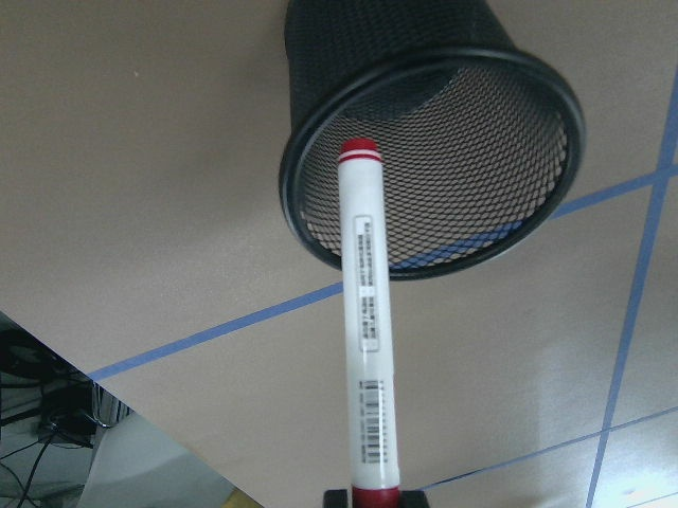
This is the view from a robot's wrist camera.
Prompt: For the log: distance between the surface at (299, 164) and the surface at (166, 287)? Report lengths in cm. Leave out the unit.
Response: 19.3

Prompt: How far is the surface at (231, 110) from me, looking through this camera? Report lengths in cm. Leave out the unit.
Response: 23.7

Prompt: How far are the surface at (273, 131) and the surface at (431, 436) from each other? Report lengths in cm. Leave out the unit.
Response: 40.1

Prompt: How far away from the viewer does the surface at (32, 229) sit? Report lengths in cm. Leave out the unit.
Response: 26.7

